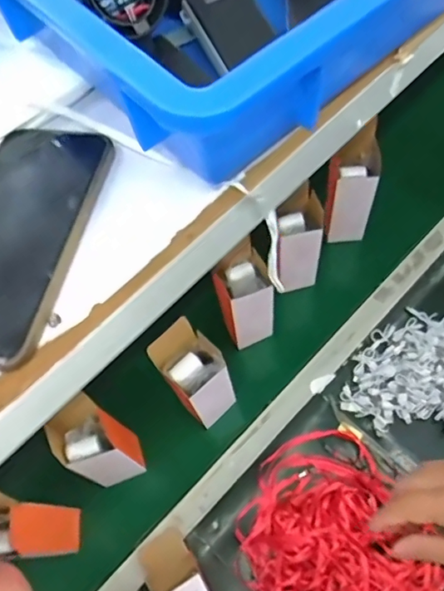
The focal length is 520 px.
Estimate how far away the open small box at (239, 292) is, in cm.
76.9
